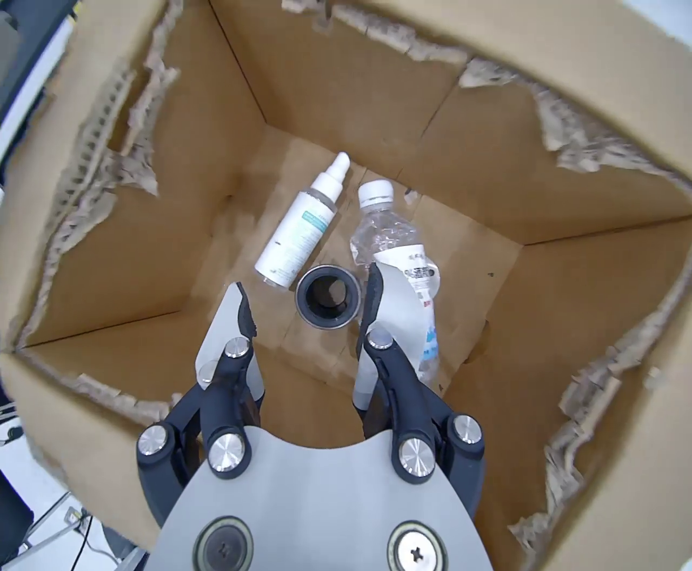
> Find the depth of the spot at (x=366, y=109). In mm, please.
171 millimetres
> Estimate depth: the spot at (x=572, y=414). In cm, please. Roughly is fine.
13 centimetres
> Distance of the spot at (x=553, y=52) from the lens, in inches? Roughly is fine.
4 inches
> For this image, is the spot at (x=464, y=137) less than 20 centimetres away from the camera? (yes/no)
Yes
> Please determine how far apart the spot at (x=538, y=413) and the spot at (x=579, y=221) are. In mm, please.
136 millimetres
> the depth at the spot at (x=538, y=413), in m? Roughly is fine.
0.15 metres
